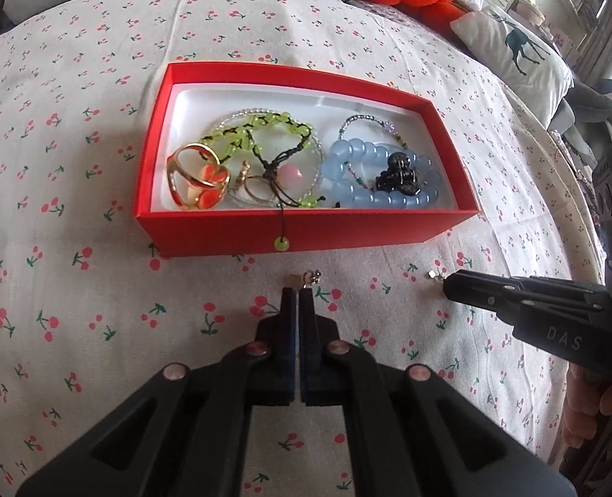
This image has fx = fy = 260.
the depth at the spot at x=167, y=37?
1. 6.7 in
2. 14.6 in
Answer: 1
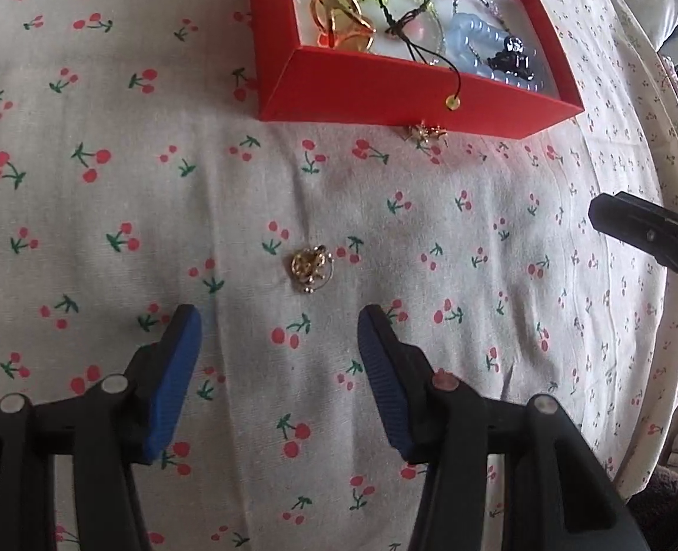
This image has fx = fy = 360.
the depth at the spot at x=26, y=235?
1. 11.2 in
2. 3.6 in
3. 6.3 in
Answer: 2
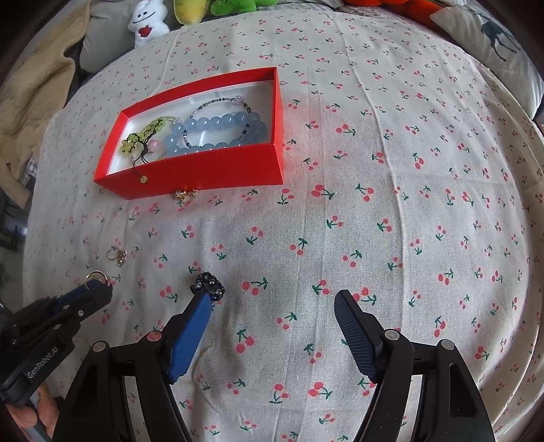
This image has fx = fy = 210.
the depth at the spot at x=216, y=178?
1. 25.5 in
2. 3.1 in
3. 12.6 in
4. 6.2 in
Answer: 4
